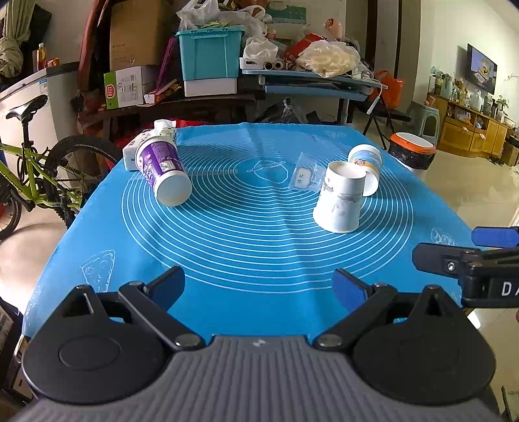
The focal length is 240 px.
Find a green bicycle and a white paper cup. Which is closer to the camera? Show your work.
Green bicycle: pixel (58, 179), depth ≈ 65.9 cm
White paper cup: pixel (337, 208), depth ≈ 28.2 cm
Comparison: 28.2 < 65.9
Answer: white paper cup
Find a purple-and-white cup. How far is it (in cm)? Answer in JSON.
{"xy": [157, 160], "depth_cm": 32.4}
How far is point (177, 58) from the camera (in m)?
0.959
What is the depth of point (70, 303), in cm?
6.9
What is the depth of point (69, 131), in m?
0.997
